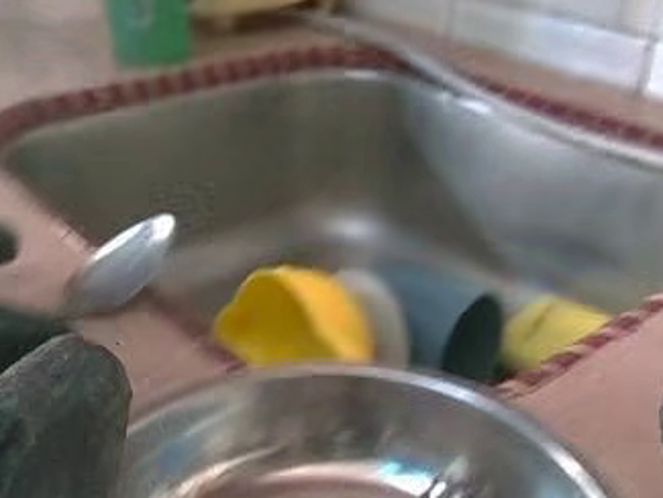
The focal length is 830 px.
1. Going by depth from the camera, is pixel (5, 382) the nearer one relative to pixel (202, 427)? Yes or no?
Yes
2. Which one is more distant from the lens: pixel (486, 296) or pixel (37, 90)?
Farther: pixel (37, 90)
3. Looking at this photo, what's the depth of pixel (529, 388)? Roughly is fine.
I'd say 28 cm.
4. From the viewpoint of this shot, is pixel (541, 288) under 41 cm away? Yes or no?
No
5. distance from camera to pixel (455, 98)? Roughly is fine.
About 61 cm from the camera.
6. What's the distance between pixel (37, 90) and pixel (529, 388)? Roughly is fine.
Close to 43 cm.
